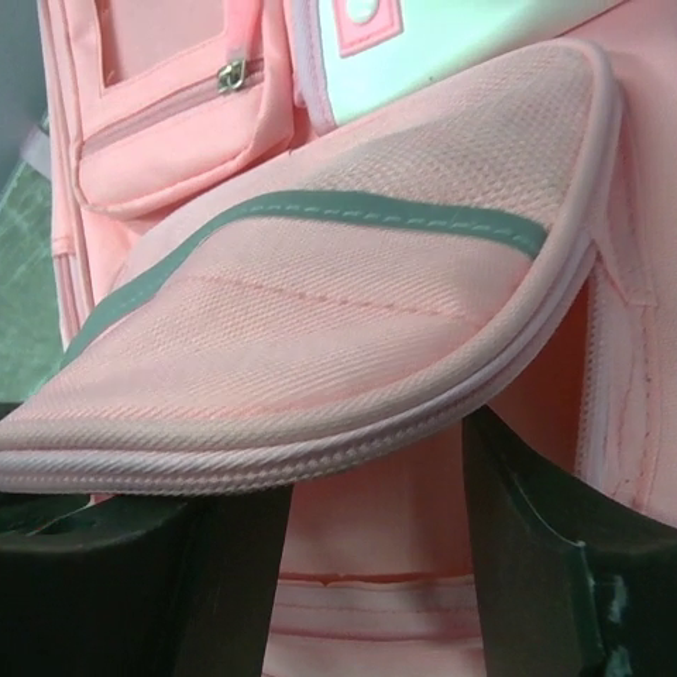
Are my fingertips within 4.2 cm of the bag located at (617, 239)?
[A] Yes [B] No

[B]

